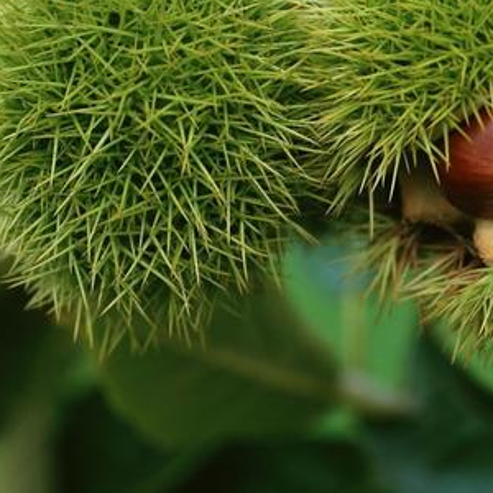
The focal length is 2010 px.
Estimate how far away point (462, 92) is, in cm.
31.4
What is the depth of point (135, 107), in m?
0.309
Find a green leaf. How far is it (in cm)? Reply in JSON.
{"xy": [227, 378], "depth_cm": 41.2}
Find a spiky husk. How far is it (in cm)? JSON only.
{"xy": [133, 120], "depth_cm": 30.8}
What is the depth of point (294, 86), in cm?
32.0
